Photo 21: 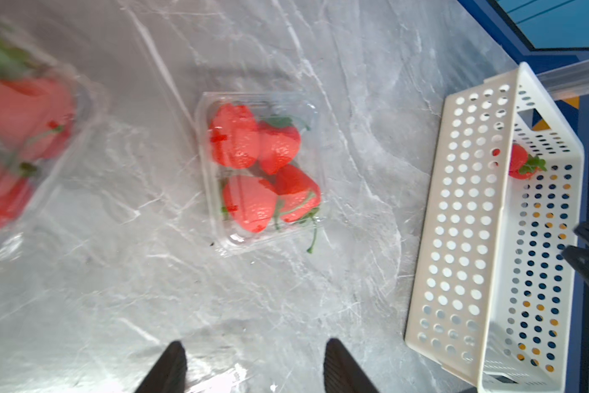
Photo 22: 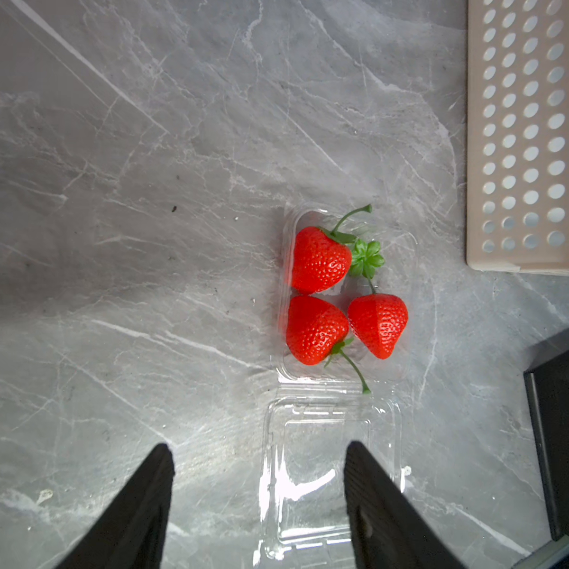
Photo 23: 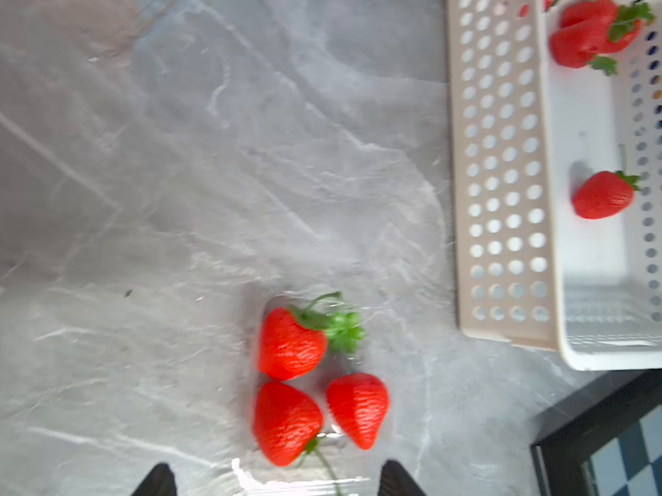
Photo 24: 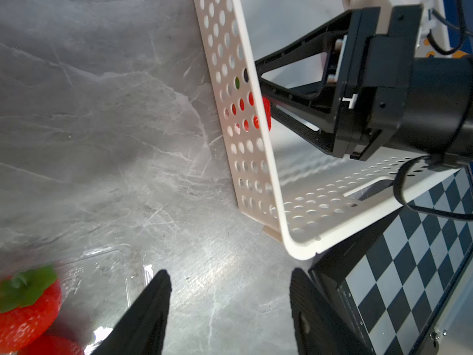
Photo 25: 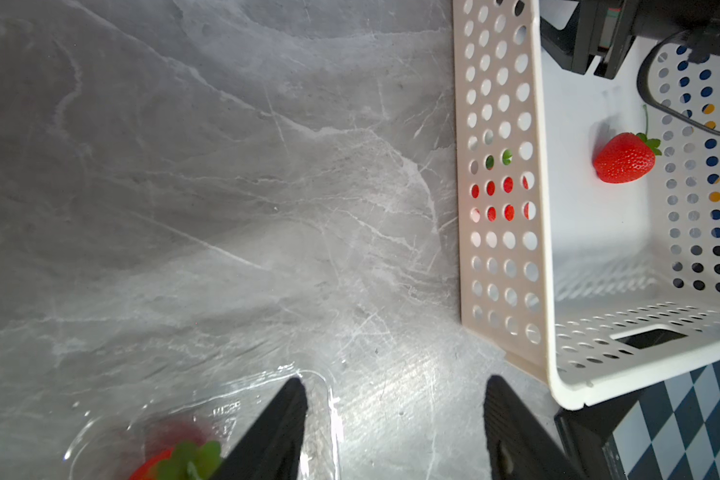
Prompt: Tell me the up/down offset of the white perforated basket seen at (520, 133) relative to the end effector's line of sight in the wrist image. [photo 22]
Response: Target offset 73 mm up.

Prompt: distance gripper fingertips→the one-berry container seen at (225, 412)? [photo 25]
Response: 121 mm.

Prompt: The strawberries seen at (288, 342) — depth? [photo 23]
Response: Looks like 207 mm.

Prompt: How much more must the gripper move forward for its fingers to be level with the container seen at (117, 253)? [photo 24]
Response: 57 mm along the approach axis.

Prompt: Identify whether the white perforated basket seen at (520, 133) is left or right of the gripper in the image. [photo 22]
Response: The white perforated basket seen at (520, 133)? right.

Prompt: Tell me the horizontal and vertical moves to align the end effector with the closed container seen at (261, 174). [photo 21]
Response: I'd say 2 mm right and 8 mm up.

